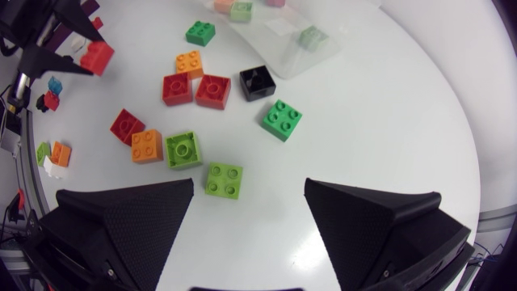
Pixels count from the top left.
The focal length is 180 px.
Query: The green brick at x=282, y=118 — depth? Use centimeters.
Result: 18.8 centimeters from the camera.
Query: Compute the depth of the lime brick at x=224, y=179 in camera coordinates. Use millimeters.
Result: Its depth is about 166 millimeters.
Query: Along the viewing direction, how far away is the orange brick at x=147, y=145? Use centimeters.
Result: 17.2 centimeters or so.
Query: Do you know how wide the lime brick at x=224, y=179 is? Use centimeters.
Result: My estimate is 3.2 centimeters.
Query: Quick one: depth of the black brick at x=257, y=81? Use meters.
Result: The camera is 0.201 meters from the black brick at x=257, y=81.
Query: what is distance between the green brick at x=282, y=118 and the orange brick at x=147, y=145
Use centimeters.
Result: The distance is about 14.5 centimeters.
